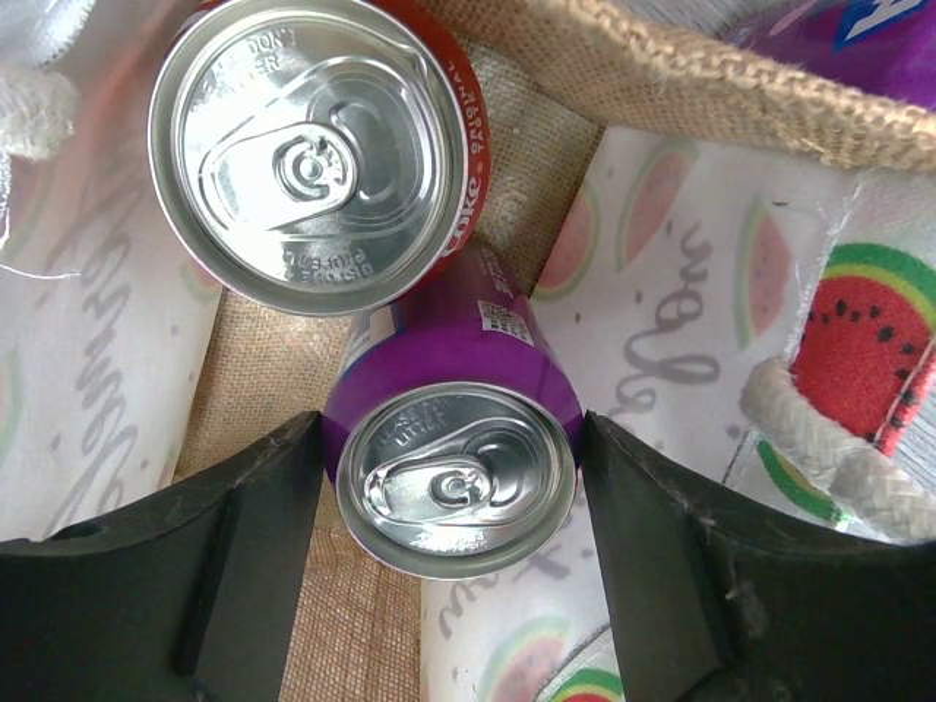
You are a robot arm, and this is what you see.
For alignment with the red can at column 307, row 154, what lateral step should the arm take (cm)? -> Roughly 2.6 cm left for the red can at column 307, row 154.
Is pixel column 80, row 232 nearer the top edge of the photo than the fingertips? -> Yes.
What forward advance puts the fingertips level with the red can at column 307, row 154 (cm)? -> 1.4 cm forward.
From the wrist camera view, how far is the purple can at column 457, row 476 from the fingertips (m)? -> 0.025 m.
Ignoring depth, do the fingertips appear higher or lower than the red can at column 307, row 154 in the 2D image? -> In the 2D image, the fingertips appear lower than the red can at column 307, row 154.
